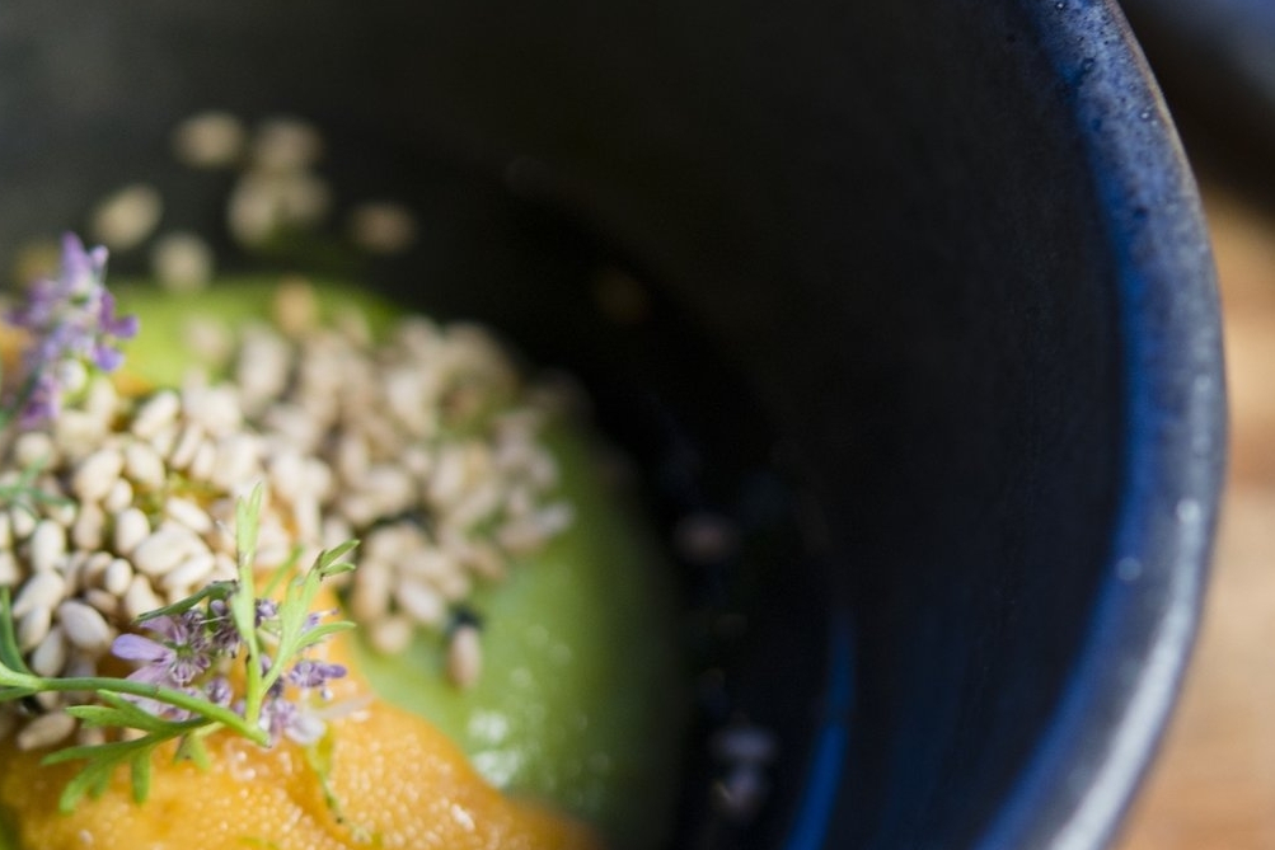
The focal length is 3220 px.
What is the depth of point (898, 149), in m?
0.17
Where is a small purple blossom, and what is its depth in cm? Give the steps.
Location: (214, 656)
Opposite edges: (120, 634), (345, 710)
Apparent size = √((345 - 120)² + (710 - 634)²) = 237 px
Physical size ≈ 1.2 cm
Depth = focal length × physical size / apparent size = 3220 × 1.2 / 237 = 16.3 cm
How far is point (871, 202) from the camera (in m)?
0.17
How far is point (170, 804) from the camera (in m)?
0.16
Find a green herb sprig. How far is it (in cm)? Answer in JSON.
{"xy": [109, 703], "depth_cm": 15.8}
